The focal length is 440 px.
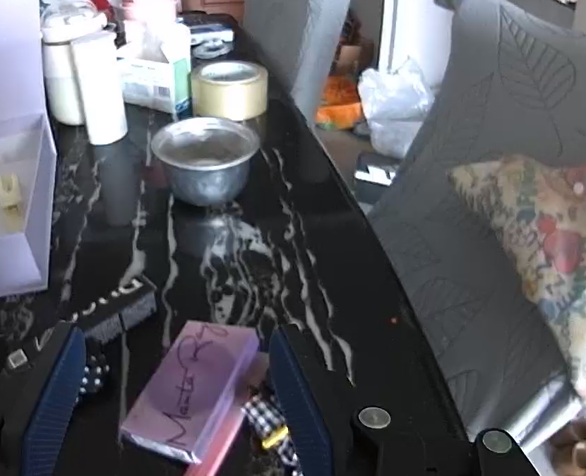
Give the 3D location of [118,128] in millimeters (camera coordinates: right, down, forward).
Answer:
(-206, -134, 482)

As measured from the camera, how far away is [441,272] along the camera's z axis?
49.1cm

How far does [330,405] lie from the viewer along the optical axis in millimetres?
88

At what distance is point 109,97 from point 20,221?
0.627ft

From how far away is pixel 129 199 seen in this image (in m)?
0.40

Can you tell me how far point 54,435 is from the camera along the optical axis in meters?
0.08

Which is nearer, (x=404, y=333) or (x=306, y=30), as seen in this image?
(x=404, y=333)

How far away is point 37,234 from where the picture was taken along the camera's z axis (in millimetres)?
305

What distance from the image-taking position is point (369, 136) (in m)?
2.04

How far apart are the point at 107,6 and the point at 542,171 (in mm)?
822

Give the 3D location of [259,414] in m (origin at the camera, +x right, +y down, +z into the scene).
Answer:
(-0.015, 0.098, 0.227)

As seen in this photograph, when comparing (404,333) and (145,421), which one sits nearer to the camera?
(145,421)

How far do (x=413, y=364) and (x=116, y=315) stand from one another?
20.8cm

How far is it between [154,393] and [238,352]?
5.5cm

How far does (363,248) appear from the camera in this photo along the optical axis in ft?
1.24

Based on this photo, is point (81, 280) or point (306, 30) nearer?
point (81, 280)

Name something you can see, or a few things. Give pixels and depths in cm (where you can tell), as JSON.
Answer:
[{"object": "steel bowl", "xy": [203, 157]}, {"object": "cream plastic clip", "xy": [9, 196], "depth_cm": 33.1}, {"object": "purple flat box", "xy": [190, 388], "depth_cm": 23.5}]

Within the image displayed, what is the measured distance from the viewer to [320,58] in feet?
2.10
